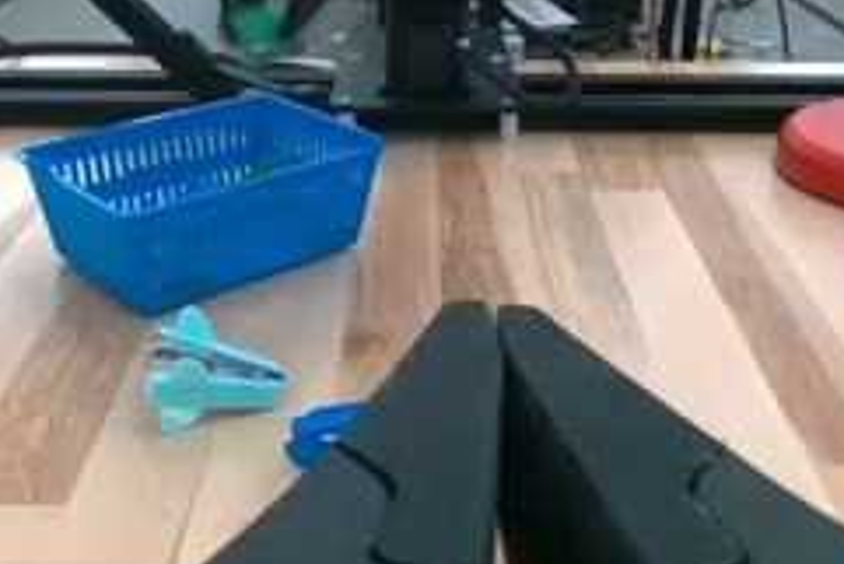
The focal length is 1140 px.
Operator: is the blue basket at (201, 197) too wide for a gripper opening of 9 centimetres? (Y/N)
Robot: Y
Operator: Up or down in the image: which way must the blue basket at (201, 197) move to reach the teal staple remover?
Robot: down
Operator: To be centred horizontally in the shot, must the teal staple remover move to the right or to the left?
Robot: right
